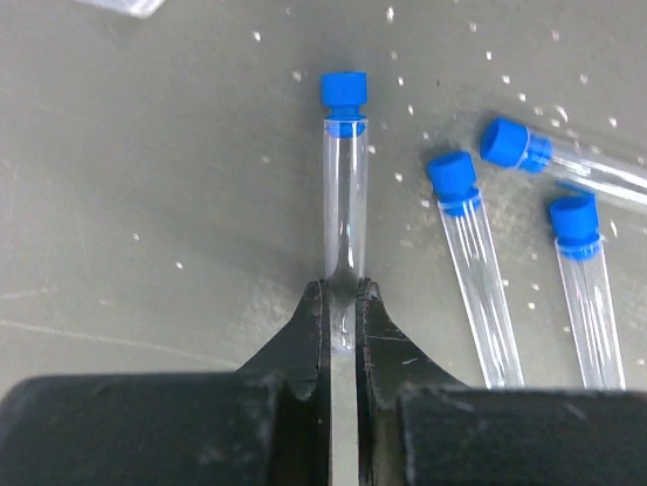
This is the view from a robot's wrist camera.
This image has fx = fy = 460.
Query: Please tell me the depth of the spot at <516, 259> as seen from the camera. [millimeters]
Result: It's about 145 millimeters away.
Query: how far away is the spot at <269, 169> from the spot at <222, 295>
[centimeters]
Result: They're about 4.7 centimeters apart.
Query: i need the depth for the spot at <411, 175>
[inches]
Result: The camera is 5.5 inches from the spot at <411, 175>.
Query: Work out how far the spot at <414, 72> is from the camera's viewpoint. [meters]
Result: Approximately 0.129 meters.
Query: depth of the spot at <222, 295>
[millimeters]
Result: The spot at <222, 295> sits about 158 millimeters away.
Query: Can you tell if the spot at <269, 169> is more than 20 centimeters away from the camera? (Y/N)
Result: N
